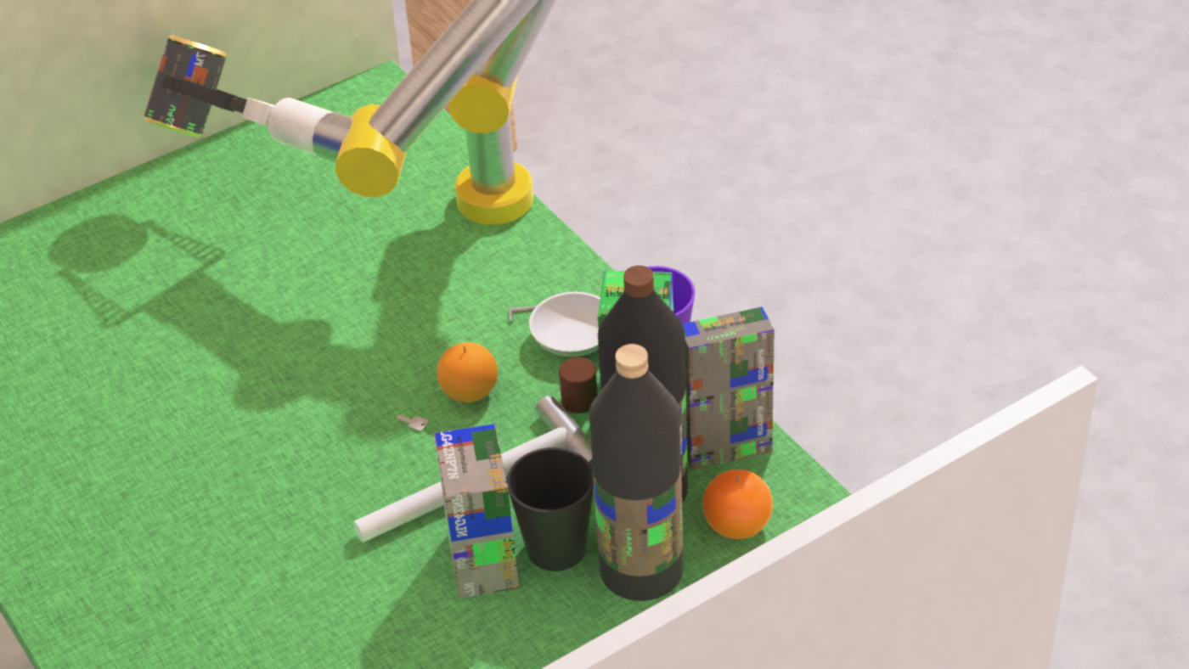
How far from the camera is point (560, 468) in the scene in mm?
2205

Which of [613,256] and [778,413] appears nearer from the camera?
[778,413]

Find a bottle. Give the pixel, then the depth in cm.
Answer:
[637,480], 205.2 cm

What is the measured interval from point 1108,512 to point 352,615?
1510 millimetres

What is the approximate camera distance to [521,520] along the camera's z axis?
2.167m

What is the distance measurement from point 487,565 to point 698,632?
1.720ft

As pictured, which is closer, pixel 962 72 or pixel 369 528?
pixel 369 528

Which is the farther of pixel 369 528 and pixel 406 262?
pixel 406 262

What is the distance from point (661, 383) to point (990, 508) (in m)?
0.414

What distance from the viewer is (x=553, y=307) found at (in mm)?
2482

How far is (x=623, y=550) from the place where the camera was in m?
2.128

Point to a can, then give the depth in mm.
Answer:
[190,70], 2555 mm

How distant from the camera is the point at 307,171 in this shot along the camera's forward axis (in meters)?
2.719

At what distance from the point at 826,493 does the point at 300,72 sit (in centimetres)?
98.7

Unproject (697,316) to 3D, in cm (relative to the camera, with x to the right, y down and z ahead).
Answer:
(17.8, -3.2, 363.4)

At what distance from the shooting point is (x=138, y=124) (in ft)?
8.885

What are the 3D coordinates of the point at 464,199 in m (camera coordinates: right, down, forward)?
(-0.162, -0.168, 2.614)

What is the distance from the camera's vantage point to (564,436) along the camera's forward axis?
2.322 m

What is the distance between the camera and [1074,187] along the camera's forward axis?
12.593 feet
